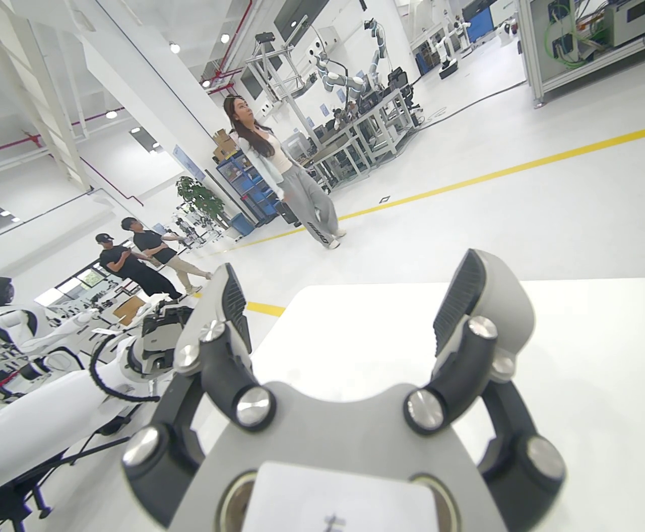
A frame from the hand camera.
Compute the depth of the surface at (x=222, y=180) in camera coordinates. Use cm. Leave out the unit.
515
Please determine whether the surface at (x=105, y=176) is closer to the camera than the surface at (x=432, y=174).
nope
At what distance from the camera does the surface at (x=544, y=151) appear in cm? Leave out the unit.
167
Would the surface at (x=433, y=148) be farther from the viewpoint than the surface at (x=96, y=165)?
nope
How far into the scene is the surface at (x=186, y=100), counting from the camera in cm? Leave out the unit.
469
